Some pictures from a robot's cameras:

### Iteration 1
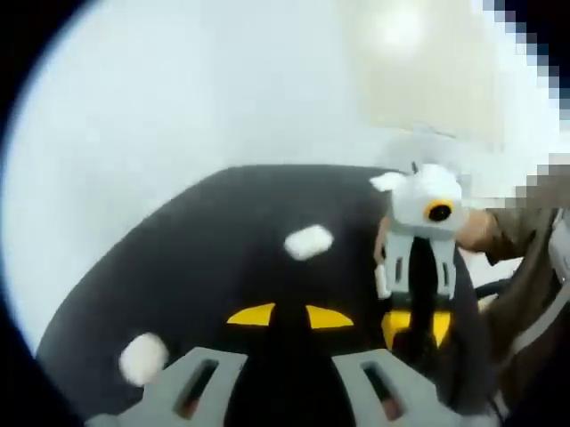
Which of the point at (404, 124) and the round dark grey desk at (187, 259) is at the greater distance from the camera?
I think the point at (404, 124).
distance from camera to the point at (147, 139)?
36.0 cm, roughly.

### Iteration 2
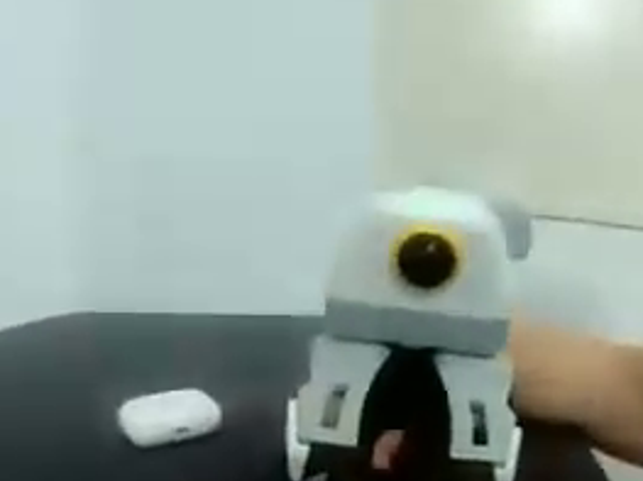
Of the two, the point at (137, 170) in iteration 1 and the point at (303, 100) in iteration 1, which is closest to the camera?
The point at (137, 170) in iteration 1, by the look of it.
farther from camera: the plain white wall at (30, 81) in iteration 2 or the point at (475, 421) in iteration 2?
I'd go with the plain white wall at (30, 81) in iteration 2.

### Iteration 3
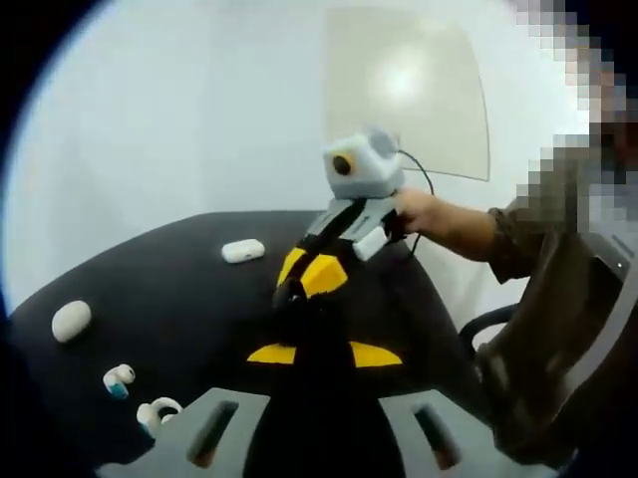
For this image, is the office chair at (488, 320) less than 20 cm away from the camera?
no
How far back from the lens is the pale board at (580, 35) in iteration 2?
Approximately 62.9 cm.
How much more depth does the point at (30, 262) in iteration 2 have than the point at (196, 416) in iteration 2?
Approximately 41.8 cm.
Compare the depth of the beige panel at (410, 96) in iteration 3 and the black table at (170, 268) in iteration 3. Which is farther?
The beige panel is further away.
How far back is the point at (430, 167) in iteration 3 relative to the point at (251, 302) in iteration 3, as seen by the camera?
Roughly 42.3 cm.
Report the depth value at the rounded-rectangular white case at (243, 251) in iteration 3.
Somewhere near 26.7 cm.
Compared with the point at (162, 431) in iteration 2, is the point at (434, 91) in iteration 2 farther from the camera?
yes
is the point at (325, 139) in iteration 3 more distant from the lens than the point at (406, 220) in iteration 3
yes
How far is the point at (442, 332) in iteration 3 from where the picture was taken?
Around 13.5 cm.
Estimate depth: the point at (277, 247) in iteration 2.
About 71.0 cm.
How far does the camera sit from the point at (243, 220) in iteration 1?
About 34.1 cm.
